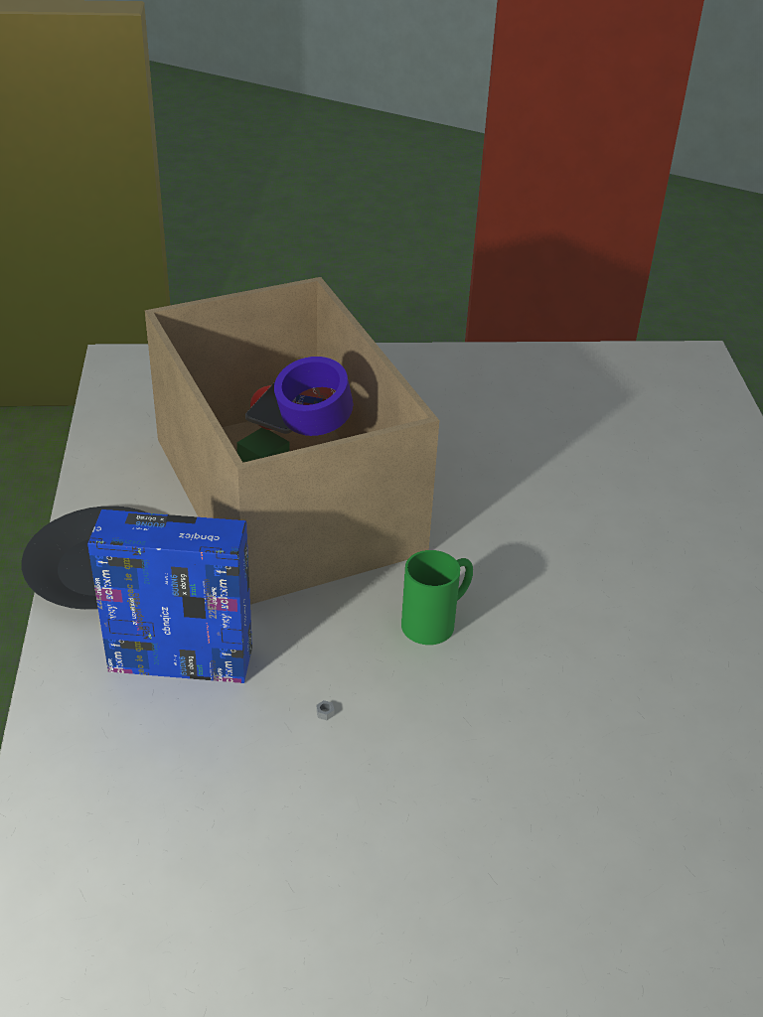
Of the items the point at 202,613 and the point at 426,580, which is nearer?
the point at 202,613

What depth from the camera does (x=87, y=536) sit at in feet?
5.282

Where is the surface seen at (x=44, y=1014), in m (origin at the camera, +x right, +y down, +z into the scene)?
(-0.310, 0.466, 1.111)

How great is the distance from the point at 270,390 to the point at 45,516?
4.997ft

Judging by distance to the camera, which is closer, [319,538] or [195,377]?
[319,538]

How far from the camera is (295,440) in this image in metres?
1.796

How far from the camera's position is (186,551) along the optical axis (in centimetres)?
130.0

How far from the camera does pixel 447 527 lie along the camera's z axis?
166.0 cm

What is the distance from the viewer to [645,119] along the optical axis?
99.76 inches

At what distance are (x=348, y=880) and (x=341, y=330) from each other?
0.777 meters

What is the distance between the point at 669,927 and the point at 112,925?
21.67 inches

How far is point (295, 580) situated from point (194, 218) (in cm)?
303.2

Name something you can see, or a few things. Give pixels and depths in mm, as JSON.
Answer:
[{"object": "nut", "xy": [323, 713], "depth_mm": 1385}, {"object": "mug", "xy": [432, 603], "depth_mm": 1442}]

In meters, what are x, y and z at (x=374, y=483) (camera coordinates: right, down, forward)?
(-0.009, -0.031, 1.494)

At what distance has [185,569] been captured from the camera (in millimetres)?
1317

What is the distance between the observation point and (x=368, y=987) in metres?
1.142

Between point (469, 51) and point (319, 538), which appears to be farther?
point (469, 51)

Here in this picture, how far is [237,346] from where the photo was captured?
1.738 metres
